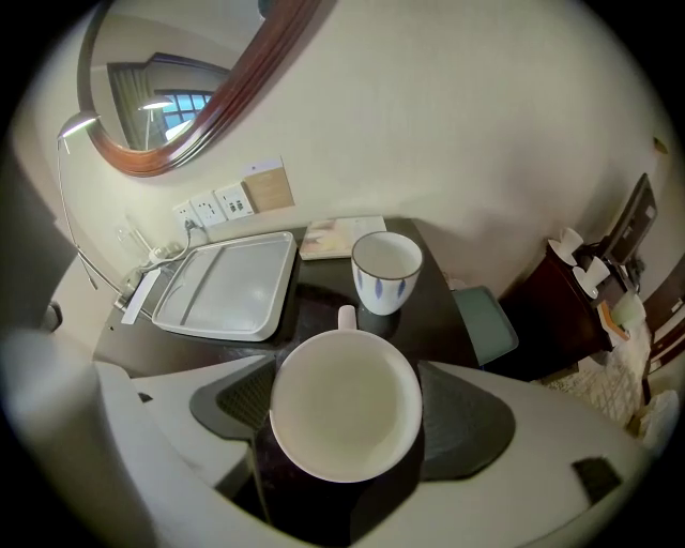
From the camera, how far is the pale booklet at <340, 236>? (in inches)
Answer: 12.7
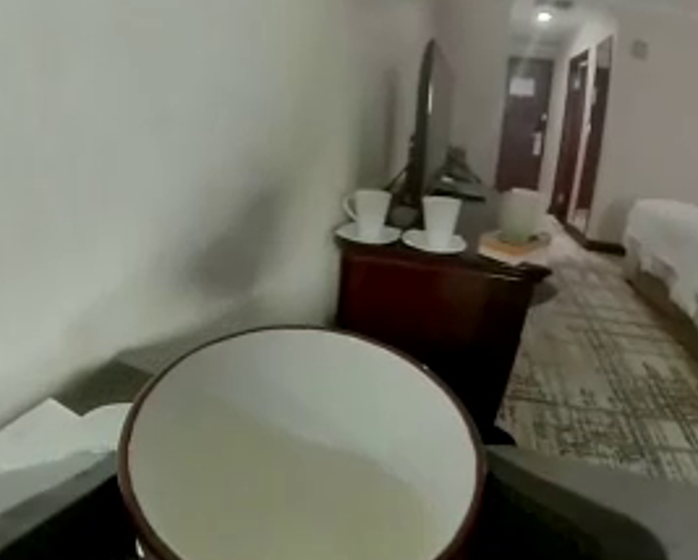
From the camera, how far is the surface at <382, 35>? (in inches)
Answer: 44.9
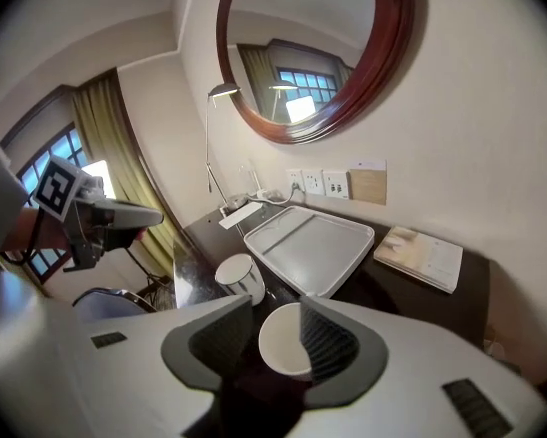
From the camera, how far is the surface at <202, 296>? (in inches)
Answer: 13.6
